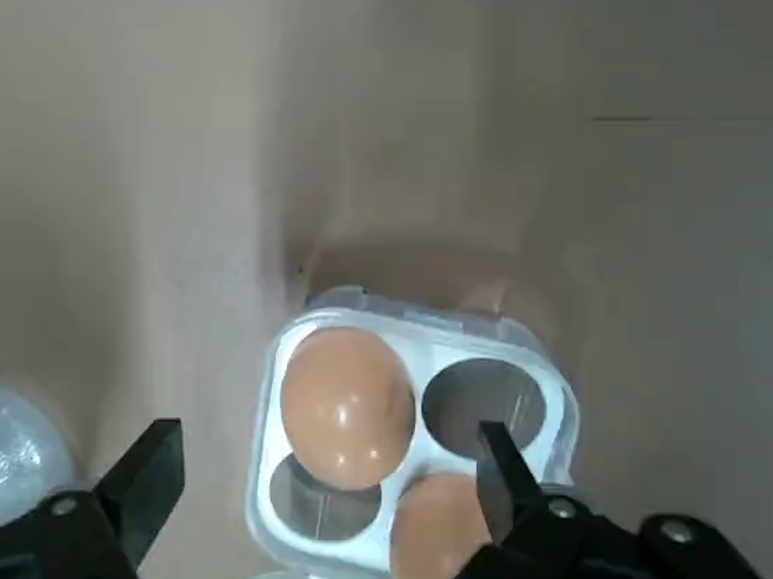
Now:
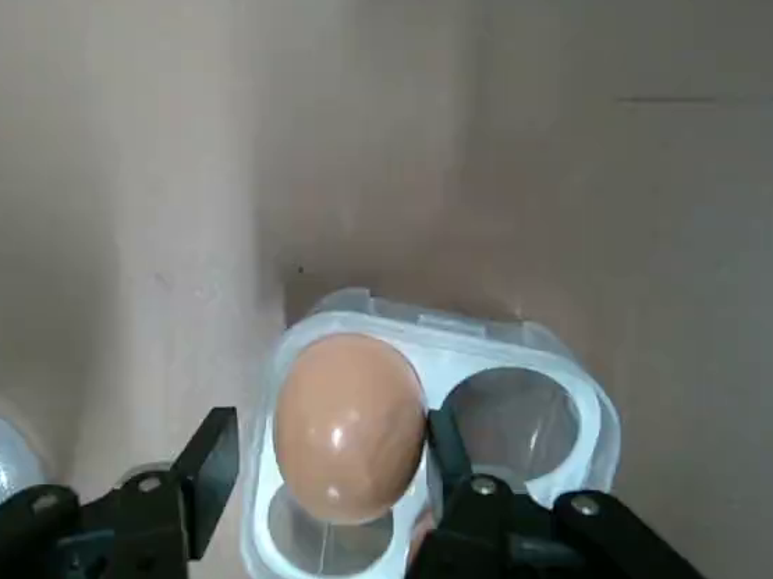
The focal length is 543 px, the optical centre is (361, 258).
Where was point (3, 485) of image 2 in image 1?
[36, 462]
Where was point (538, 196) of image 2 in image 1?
[513, 203]
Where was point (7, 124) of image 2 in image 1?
[31, 139]
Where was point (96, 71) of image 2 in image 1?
[111, 91]
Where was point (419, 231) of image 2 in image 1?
[406, 235]
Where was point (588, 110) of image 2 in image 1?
[558, 125]
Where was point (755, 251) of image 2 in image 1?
[710, 252]
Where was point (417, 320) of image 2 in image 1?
[404, 316]
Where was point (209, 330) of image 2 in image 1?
[217, 324]
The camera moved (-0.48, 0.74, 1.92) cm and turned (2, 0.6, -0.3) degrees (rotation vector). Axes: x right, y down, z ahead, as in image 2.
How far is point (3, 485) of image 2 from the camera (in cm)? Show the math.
In image 1: (36, 462)
Lens distortion: small
With the camera's turn undone = (36, 462) rotated by (-2, -0.6, 0.3) degrees = (22, 484)
Disparity in x = 22 − 3 = 19 px
Pixels from centre = 22 − 361 = -339 px
Depth = (focal length × move right − pixels from centre × move ahead) ÷ disparity = (543 × (-0.48) − (-339) × 1.92) ÷ 19 = (-260.64 − (-650.88)) ÷ 19 = 390.24 ÷ 19 = 20.5 cm
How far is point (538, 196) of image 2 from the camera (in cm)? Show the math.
In image 1: (513, 203)
Lens distortion: small
With the camera's turn undone = (513, 203) rotated by (-2, -0.6, 0.3) degrees = (507, 223)
Disparity in x = 507 − 538 = -31 px
Pixels from centre = 507 − 361 = 146 px
Depth = (focal length × move right − pixels from centre × move ahead) ÷ disparity = (543 × (-0.48) − 146 × 1.92) ÷ (-31) = (-260.64 − 280.32) ÷ (-31) = -540.96 ÷ (-31) = 17.5 cm
